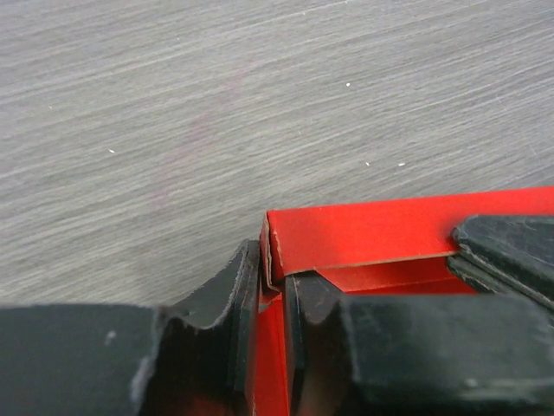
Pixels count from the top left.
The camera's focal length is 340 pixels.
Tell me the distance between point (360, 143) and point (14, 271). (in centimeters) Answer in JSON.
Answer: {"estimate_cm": 21}
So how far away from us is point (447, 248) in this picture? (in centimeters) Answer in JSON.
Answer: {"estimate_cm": 10}
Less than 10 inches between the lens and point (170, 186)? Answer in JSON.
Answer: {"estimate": true}
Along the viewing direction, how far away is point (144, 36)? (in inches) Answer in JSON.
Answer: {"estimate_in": 9}
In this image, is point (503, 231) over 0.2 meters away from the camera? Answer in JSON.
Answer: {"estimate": false}
